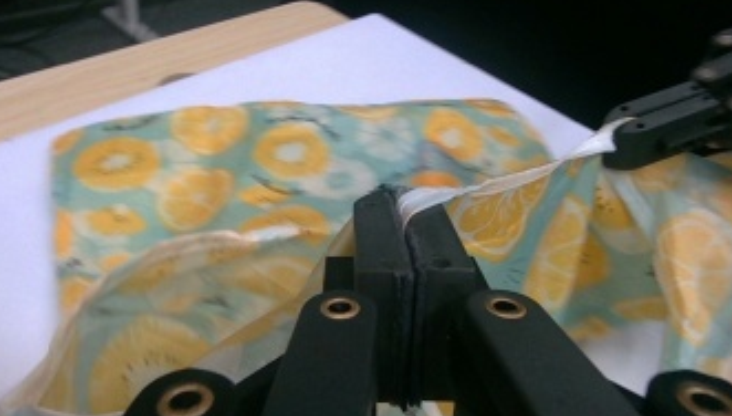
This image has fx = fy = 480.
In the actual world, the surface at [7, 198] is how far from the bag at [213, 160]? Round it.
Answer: about 12 centimeters
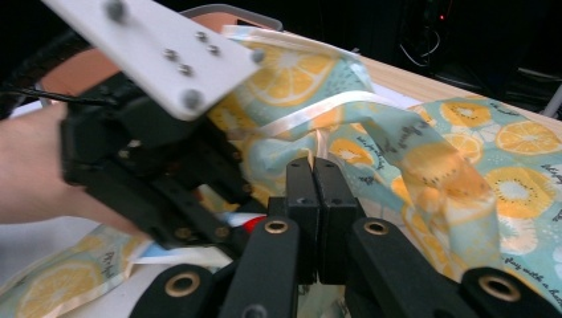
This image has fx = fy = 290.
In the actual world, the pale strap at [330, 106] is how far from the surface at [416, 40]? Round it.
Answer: about 166 centimeters
